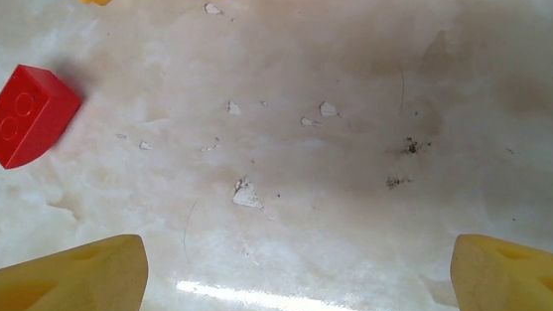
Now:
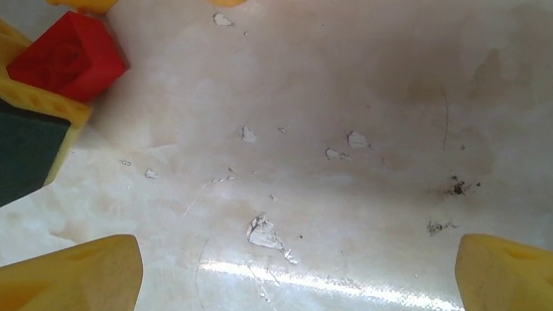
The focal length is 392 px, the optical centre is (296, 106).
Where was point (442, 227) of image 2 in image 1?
[399, 181]
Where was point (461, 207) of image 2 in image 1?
[414, 163]
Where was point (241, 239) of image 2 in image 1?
[226, 201]
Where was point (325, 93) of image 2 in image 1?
[300, 70]
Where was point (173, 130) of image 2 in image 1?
[166, 106]
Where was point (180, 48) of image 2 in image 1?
[174, 33]
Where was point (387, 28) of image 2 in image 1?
[354, 14]
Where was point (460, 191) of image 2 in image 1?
[414, 150]
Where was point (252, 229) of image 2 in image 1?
[236, 190]
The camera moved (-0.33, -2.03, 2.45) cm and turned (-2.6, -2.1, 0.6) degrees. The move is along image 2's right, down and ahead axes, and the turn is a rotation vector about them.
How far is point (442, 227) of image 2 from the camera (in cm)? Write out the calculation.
Match in image 1: (399, 181)
Lens distortion: small
Without the rotation = (399, 181) rotated by (2.6, 2.1, -0.6) degrees = (414, 162)
Shift in y = 162 - 227 = -65 px
Pixels from centre = 162 - 106 = 56 px
Depth = (focal length * move down - pixels from centre * move ahead) / shift = (392 * (-2.03) - 56 * 2.45) / (-65) = (-795.76 - 137.2) / (-65) = -932.96 / (-65) = 14.4 cm
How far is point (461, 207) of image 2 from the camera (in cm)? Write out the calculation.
Match in image 1: (414, 163)
Lens distortion: small
Without the rotation = (414, 163) rotated by (2.6, 2.1, -0.6) degrees = (430, 144)
Shift in y = 144 - 207 = -63 px
Pixels from centre = 144 - 106 = 38 px
Depth = (focal length * move down - pixels from centre * move ahead) / shift = (392 * (-2.03) - 38 * 2.45) / (-63) = (-795.76 - 93.1) / (-63) = -888.86 / (-63) = 14.1 cm
